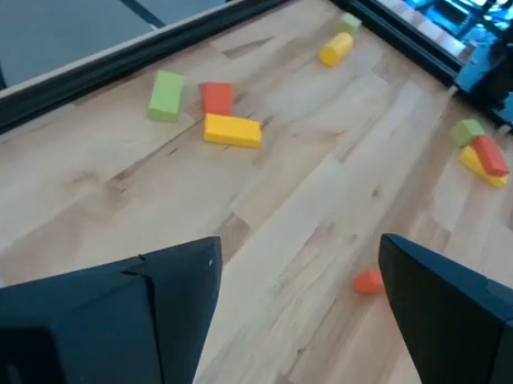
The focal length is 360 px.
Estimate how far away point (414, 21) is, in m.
0.700
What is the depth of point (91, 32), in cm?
161.5
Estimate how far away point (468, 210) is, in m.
0.464
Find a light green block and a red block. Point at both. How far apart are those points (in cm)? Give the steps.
Light green block: pixel (349, 22), depth ≈ 57.4 cm
Red block: pixel (487, 147), depth ≈ 50.7 cm
Difference in the image plane ≈ 27.8 cm
Depth difference = 57.4 − 50.7 = 6.7 cm
Total distance = √(difference in the image plane² + depth difference²) = √(27.8² + 6.7²) = 28.6 cm
